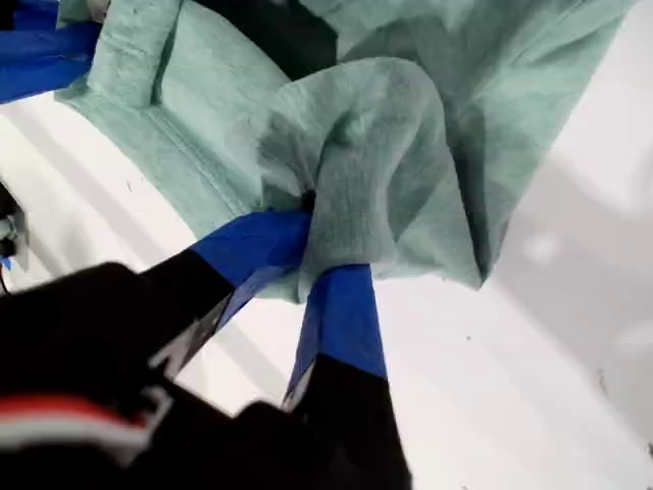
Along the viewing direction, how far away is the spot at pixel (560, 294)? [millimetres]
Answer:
174
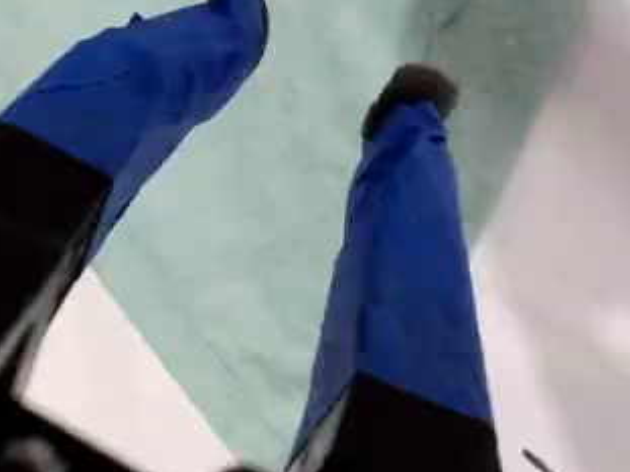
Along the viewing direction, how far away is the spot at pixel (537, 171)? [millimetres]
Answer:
267
